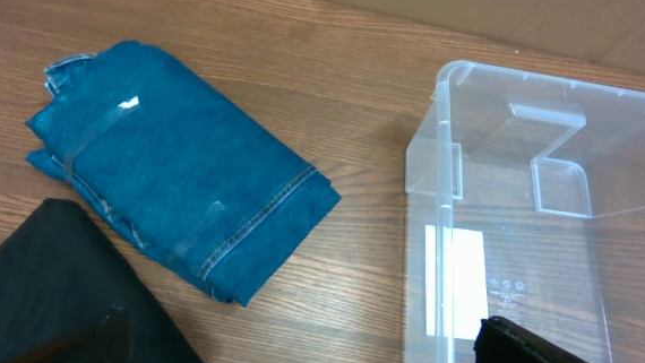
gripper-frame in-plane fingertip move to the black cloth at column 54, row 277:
Left 9 inches and down 5 inches
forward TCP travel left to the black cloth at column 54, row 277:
8 inches
